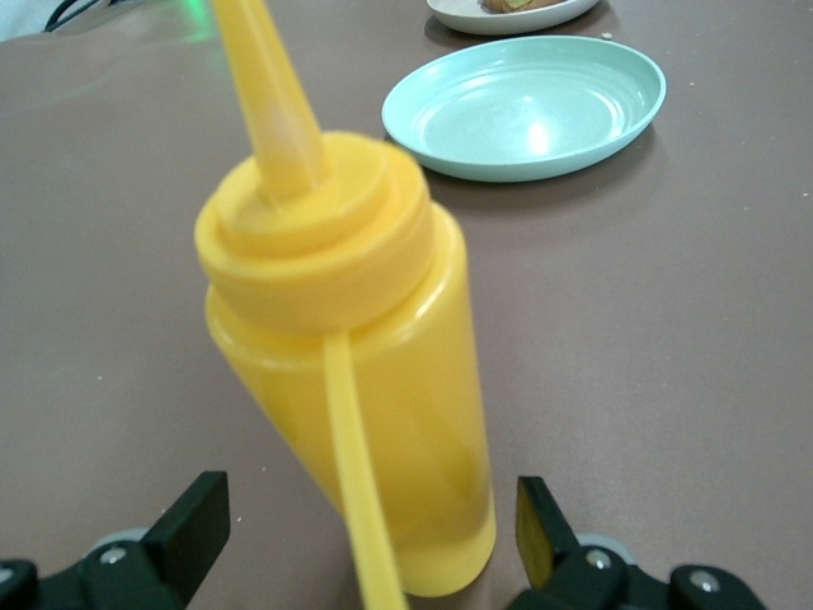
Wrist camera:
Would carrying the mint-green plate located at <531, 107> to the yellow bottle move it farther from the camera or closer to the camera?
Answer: closer
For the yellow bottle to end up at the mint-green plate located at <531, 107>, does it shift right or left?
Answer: right
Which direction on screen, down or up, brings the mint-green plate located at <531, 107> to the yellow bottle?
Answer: down
